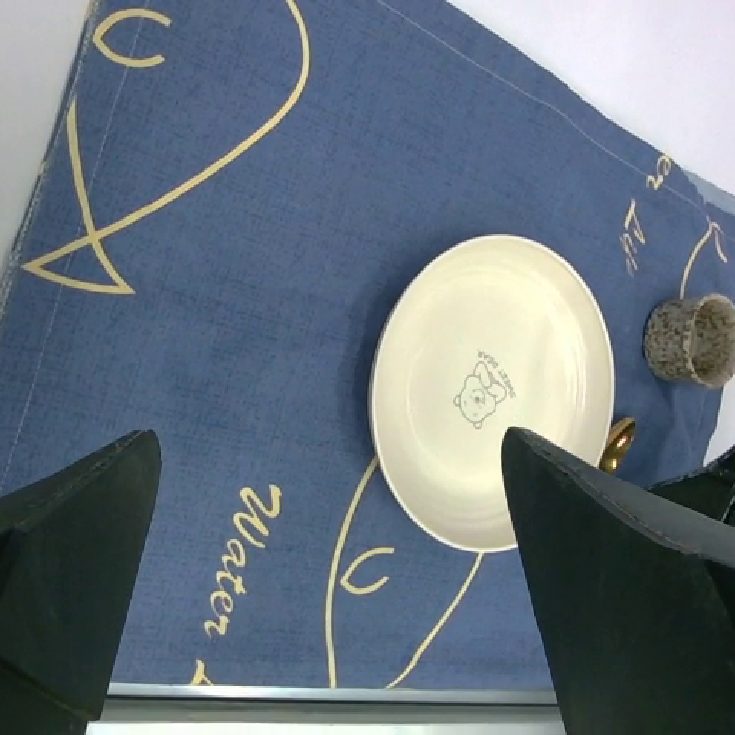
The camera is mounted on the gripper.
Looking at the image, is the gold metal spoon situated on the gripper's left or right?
The answer is right.
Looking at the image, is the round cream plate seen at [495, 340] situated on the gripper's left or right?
The answer is right.
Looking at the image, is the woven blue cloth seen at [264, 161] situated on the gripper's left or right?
The answer is left.
